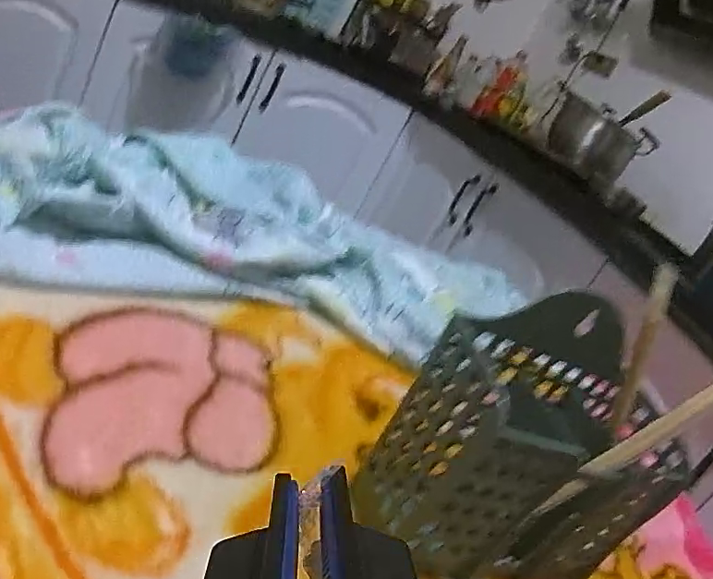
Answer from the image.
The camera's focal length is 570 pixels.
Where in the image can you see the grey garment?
Grey garment not found

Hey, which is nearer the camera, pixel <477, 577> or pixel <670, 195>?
Pixel <477, 577>

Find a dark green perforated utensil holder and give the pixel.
<472, 454>

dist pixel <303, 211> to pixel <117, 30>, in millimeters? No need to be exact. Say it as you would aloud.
Nine hundred ninety-four millimetres

